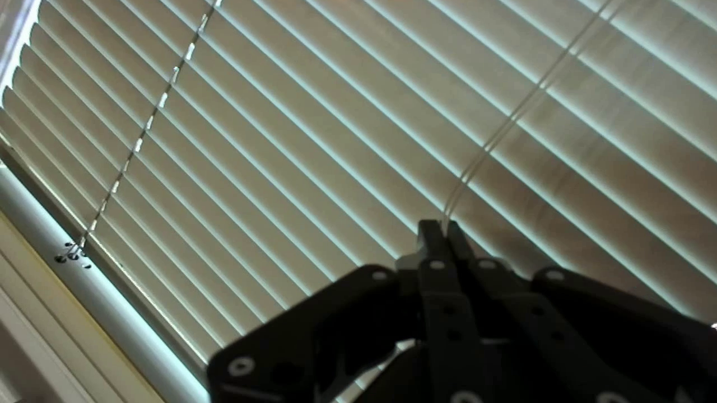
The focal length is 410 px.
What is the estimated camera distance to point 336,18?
0.743ft

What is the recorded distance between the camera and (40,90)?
31.1cm

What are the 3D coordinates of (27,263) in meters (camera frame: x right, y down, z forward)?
(-0.245, 0.044, 0.301)

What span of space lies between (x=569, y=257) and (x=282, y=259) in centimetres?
16.3

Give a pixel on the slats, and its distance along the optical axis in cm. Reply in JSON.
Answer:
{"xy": [269, 145], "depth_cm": 25.1}

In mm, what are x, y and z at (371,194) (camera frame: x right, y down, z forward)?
(6, -5, 234)

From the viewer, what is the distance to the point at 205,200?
10.73 inches

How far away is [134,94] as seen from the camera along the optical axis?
281 millimetres

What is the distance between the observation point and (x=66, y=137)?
0.310m

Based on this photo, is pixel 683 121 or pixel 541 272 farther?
pixel 683 121

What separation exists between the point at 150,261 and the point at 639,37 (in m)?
0.319

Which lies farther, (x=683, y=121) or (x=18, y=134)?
(x=18, y=134)

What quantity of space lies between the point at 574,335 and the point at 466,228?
132 mm

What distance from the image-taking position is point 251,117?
9.94 inches

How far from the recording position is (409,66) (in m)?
0.217

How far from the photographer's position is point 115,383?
284 mm

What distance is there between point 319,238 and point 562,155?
0.139 m

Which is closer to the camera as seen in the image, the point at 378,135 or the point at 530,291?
the point at 530,291
